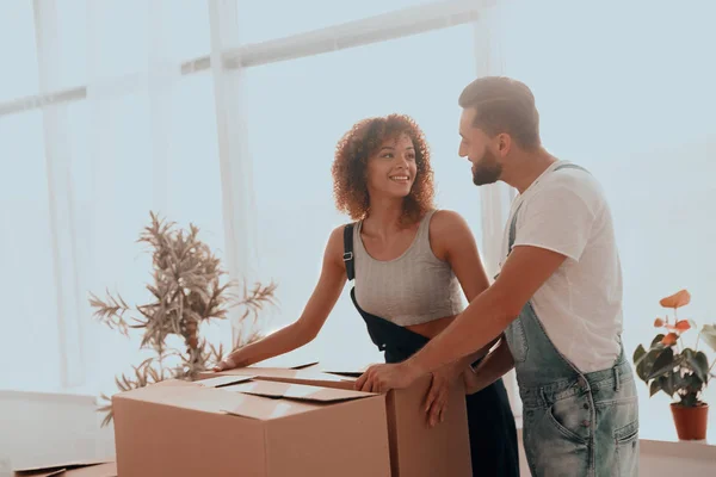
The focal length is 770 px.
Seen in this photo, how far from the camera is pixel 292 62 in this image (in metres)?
3.19

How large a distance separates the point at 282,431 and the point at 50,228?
3329mm

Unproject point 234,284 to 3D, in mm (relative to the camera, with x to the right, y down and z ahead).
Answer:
(-450, 167, 2816)

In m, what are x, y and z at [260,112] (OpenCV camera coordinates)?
(-0.41, -0.53, 3.27)

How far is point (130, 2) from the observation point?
11.8 feet

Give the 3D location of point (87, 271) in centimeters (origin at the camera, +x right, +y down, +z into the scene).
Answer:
(-134, 16, 382)

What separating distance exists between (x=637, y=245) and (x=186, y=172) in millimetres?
1995

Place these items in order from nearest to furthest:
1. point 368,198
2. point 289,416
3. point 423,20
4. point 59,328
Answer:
1. point 289,416
2. point 368,198
3. point 423,20
4. point 59,328

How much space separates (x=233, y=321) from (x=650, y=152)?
5.84 feet

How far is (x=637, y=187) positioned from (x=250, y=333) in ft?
5.37

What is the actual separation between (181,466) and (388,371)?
38cm

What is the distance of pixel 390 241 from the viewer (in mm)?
1879

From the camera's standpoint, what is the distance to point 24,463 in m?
4.09

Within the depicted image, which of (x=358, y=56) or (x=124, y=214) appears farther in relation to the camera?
(x=124, y=214)

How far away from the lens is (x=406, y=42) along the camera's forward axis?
2.85 meters

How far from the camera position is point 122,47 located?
3619 mm

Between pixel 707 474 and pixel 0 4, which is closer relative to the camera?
pixel 707 474

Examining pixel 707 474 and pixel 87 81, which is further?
pixel 87 81

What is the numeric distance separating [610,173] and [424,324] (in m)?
1.02

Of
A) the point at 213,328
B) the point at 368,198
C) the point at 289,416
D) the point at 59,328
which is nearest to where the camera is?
the point at 289,416

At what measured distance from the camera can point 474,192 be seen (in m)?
2.70

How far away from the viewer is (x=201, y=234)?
3.45m

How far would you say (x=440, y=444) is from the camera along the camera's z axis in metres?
1.41
